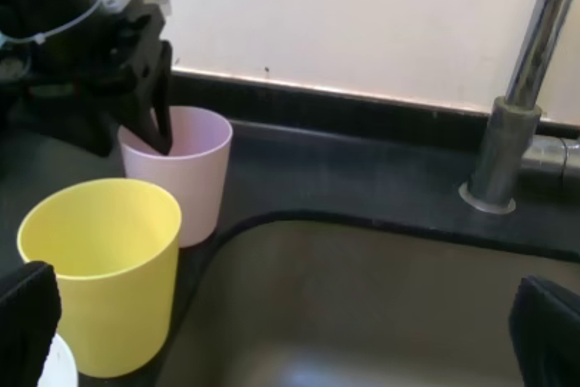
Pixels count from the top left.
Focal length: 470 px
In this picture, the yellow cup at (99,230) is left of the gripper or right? left
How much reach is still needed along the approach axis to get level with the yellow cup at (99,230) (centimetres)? 13.2 centimetres
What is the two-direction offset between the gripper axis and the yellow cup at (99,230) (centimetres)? 11.0 centimetres left, then 9.9 centimetres down
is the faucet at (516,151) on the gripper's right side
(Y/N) Y
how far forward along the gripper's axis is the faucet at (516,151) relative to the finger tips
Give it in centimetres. 25.5 centimetres
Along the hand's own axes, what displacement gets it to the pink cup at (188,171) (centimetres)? 6.8 centimetres left, then 8.9 centimetres down, then 17.8 centimetres forward
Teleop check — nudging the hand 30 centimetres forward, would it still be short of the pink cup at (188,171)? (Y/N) N
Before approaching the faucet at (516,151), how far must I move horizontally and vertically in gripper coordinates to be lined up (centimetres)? 17.7 centimetres right, then 11.7 centimetres down
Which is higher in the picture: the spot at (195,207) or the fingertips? the spot at (195,207)
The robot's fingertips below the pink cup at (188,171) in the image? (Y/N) Y
